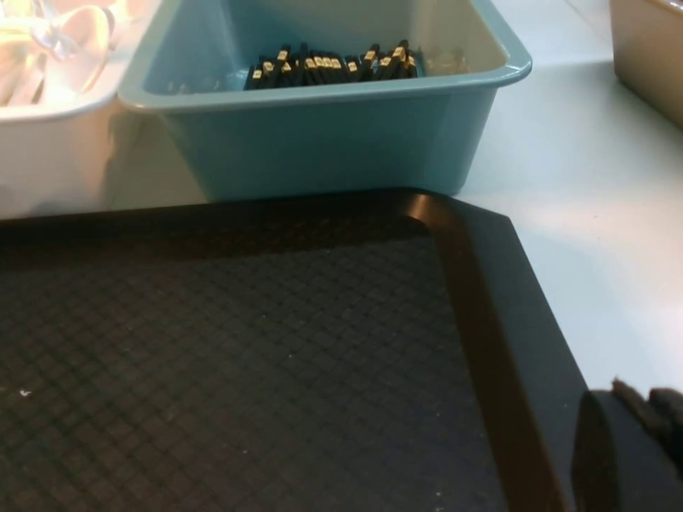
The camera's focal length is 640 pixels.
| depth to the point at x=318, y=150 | 359 mm. |
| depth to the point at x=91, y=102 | 336 mm. |
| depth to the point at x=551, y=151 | 432 mm. |
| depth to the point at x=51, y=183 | 373 mm. |
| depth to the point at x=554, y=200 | 390 mm. |
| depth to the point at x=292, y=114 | 336 mm. |
